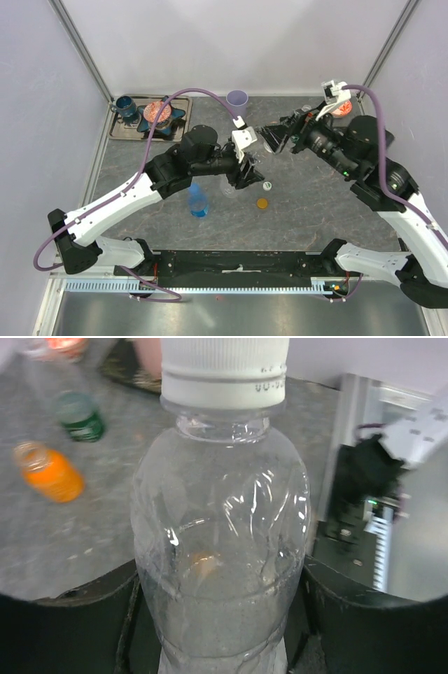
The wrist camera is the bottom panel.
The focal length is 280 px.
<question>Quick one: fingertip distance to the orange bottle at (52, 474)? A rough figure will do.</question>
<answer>The fingertips are 15 in from the orange bottle at (52, 474).</answer>
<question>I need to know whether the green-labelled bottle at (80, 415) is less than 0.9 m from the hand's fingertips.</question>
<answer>Yes</answer>
